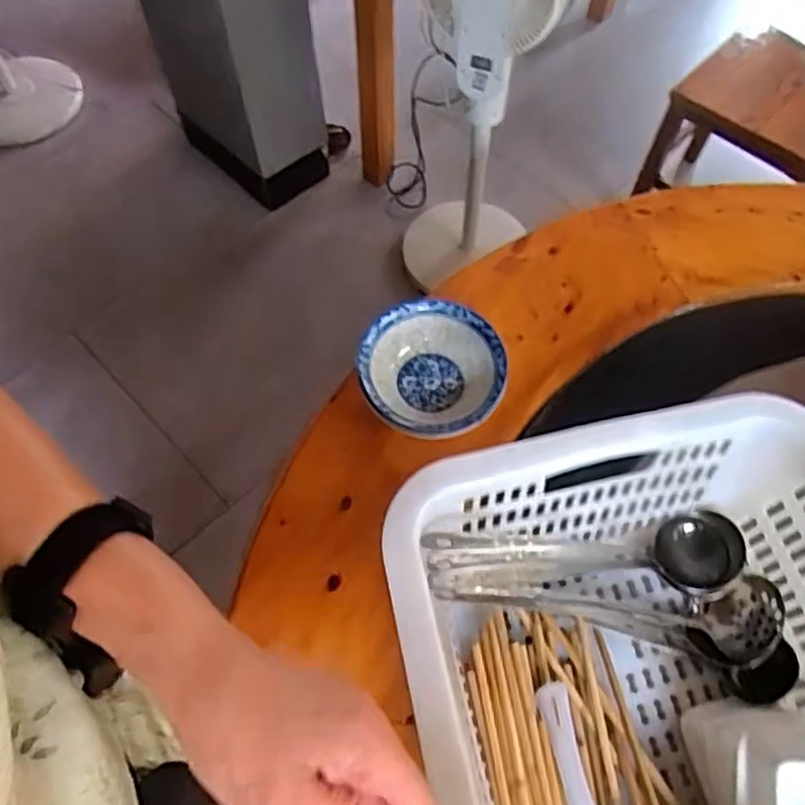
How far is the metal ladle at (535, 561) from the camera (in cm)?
58.5
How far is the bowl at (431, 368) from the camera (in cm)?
74.8
